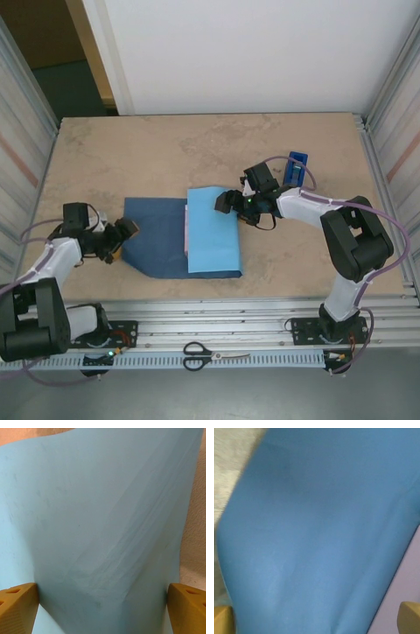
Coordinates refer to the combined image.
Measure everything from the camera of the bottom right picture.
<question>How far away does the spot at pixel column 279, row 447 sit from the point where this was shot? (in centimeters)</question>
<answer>Approximately 10.5 centimeters.</answer>
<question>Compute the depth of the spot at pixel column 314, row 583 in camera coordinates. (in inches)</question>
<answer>Approximately 5.9 inches.</answer>
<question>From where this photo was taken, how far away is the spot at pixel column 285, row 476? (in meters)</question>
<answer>Approximately 0.112 meters.</answer>
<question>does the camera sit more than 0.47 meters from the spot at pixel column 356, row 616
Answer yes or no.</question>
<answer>No.</answer>
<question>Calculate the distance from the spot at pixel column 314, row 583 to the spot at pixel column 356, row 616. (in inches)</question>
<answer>Approximately 3.3 inches.</answer>
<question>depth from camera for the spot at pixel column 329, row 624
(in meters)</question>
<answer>Approximately 0.178 meters.</answer>
